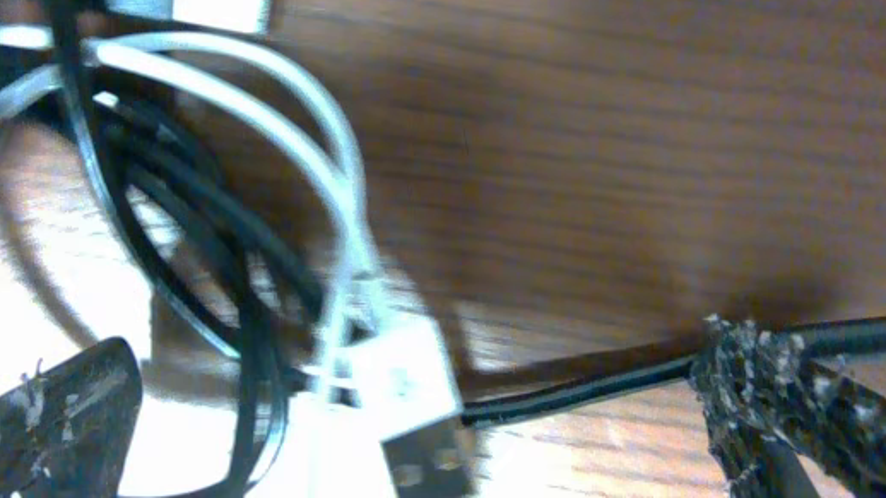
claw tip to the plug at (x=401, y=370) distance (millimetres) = 4
